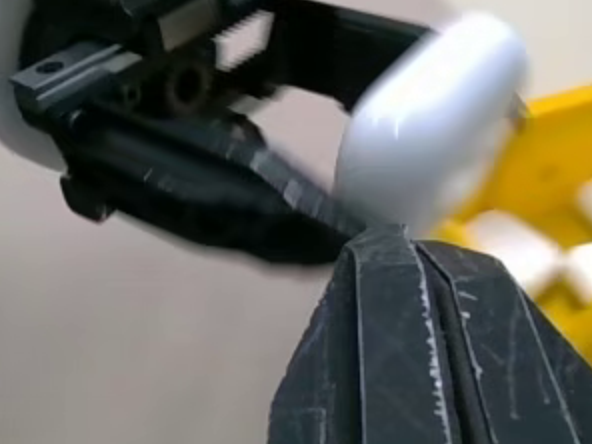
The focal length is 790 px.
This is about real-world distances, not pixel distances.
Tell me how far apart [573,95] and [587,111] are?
1.2 centimetres

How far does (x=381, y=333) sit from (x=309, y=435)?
11 mm

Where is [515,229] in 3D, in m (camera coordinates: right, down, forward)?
(0.105, 0.003, 0.374)

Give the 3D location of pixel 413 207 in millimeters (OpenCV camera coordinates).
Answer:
(23, -3, 155)

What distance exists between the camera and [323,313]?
76 millimetres

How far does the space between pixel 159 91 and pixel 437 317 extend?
13.1cm

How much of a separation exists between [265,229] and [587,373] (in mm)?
93

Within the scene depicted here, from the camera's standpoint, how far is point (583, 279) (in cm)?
34.8

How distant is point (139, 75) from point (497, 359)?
0.134 m

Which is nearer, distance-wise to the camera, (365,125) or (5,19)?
(365,125)

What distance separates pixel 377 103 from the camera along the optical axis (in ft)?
0.506

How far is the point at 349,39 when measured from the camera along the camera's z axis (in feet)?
0.703

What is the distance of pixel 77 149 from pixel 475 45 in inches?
3.47

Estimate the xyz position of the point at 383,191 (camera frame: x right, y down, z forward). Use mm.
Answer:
(17, -6, 153)

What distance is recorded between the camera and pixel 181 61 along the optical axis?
191mm

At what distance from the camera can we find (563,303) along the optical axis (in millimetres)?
356

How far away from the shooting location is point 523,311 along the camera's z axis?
0.235ft

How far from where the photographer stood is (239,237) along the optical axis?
0.159 meters

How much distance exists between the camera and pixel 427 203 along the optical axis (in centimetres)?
15.5
